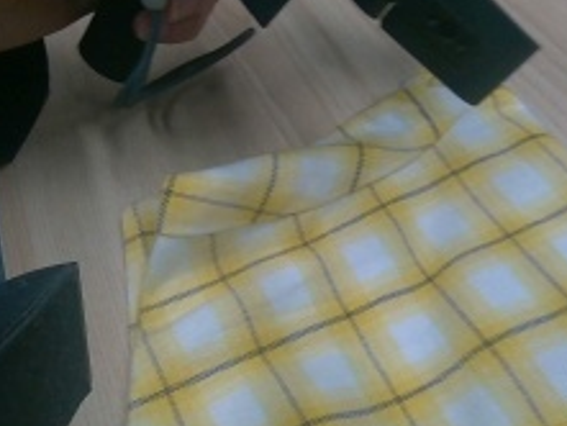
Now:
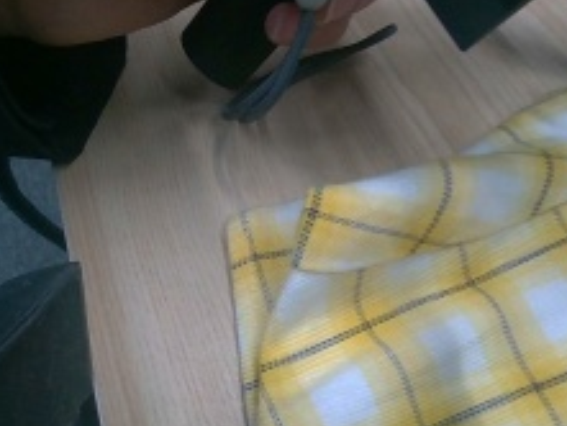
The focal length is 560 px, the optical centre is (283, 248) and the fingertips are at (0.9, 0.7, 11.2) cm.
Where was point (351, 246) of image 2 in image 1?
[199, 215]
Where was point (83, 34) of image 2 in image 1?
out of view
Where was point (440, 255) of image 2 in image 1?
[278, 223]
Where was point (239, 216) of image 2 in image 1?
[132, 204]
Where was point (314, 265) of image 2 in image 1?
[172, 231]
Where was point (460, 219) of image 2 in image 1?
[288, 194]
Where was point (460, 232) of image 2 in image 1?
[292, 204]
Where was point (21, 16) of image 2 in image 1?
out of view
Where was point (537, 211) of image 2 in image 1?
[354, 187]
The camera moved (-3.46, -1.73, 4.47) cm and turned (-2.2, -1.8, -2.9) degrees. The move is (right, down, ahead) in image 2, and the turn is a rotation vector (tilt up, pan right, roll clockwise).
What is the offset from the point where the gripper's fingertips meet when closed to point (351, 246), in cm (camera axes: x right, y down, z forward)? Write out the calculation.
Same point in image 1: (199, 215)
Lens distortion: small
With the camera's turn undone = (199, 215) rotated by (2.2, 1.8, 2.9) degrees = (219, 190)
Shift in x = 219 − 351 = -132 px
Pixels from centre = 219 − 283 = -64 px
Depth = (focal length × move right − pixels from centre × move ahead) ÷ shift = (560 × (-3.46) − (-64) × 4.47) ÷ (-132) = (-1937.6 − (-286.08)) ÷ (-132) = -1651.52 ÷ (-132) = 12.5 cm
Right of the camera = (x − centre x) × depth ÷ focal length = (351 − 283) × 12.5 ÷ 560 = 1.5 cm
Down from the camera = (y − centre y) × depth ÷ focal length = (246 − 248) × 12.5 ÷ 560 = 0.0 cm
From the fingertips = (right, down, depth) − fingertips = (1.5, 0.0, 12.5) − (0.9, 0.7, 11.2) = (0.6, -0.7, 1.3) cm
Between the fingers? maybe
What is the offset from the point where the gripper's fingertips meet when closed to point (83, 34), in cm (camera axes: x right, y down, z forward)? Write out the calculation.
Same point in image 1: out of view, so can't triangulate
Depth ≈ 14.3 cm
Right of the camera = (x − centre x) × depth ÷ focal length = (83 − 283) × 14.3 ÷ 560 = -5.1 cm
Down from the camera = (y − centre y) × depth ÷ focal length = (34 − 248) × 14.3 ÷ 560 = -5.5 cm
From the fingertips = (right, down, depth) − fingertips = (-5.1, -5.5, 14.3) − (0.9, 0.7, 11.2) = (-6.0, -6.2, 3.1) cm
Between the fingers? no
